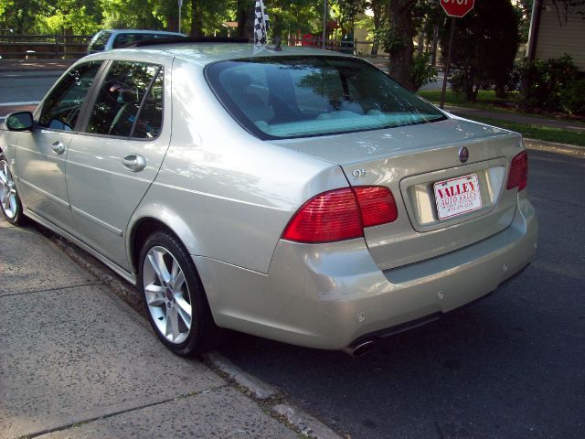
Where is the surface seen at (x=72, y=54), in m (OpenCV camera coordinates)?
(-11.06, -8.30, 33.59)

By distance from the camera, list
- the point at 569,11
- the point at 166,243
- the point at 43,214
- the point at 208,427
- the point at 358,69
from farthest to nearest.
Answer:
1. the point at 569,11
2. the point at 43,214
3. the point at 358,69
4. the point at 166,243
5. the point at 208,427

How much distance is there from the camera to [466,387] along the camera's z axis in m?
3.35

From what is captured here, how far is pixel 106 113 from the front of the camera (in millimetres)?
4215

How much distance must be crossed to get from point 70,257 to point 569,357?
3.62 meters

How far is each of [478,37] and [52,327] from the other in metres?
17.4

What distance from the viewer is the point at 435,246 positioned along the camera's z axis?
3146 mm

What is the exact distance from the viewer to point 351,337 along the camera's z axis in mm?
2904

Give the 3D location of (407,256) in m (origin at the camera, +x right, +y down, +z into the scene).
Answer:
(0.52, 0.17, 3.04)

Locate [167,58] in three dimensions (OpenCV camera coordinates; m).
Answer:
(-0.72, -0.93, 3.83)

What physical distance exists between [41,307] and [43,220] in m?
1.21

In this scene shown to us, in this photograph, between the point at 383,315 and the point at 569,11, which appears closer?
the point at 383,315

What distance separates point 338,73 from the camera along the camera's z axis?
159 inches

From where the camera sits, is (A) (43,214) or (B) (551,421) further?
(A) (43,214)

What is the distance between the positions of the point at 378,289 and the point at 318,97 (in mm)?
1324

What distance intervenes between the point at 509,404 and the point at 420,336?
0.82 metres

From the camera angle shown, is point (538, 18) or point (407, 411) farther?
point (538, 18)

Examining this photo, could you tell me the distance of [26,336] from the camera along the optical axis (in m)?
3.77

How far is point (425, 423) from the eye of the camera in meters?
3.03

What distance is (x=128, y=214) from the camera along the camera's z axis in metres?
3.78

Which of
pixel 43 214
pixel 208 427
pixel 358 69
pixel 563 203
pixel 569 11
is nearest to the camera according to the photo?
pixel 208 427

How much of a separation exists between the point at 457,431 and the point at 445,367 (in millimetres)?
612

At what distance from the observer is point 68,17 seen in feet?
134
